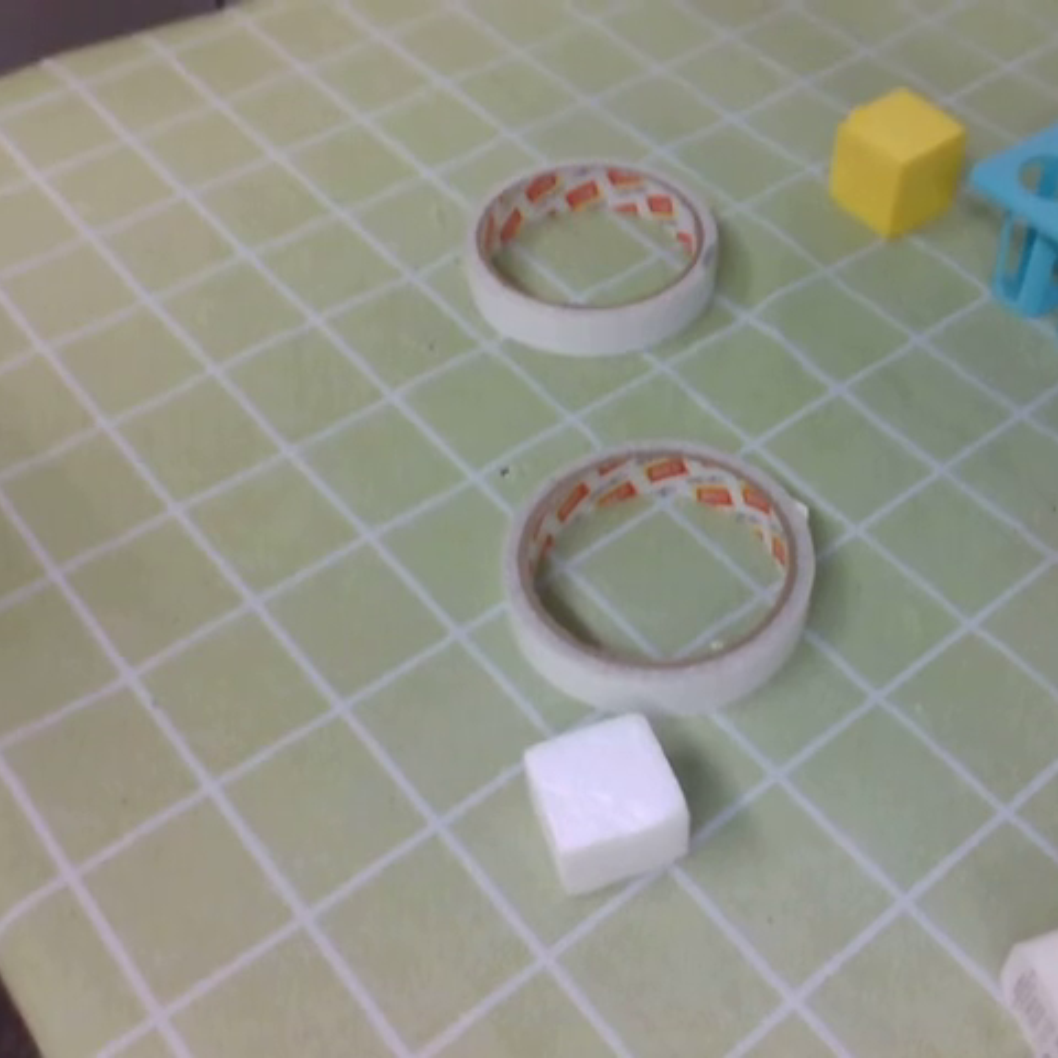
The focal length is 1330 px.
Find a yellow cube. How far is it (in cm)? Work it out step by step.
Location: (895, 155)
Edge pixels: (859, 219), (936, 103)
Apparent span = √((936 − 859)² + (219 − 103)²) = 139 px
Physical span ≈ 5.4 cm
Distance from the camera = focal length × physical span / apparent span = 1330 × 5.4 / 139 = 51.7 cm
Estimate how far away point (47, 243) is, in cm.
53.6
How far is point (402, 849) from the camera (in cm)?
37.0
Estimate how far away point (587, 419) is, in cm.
47.8
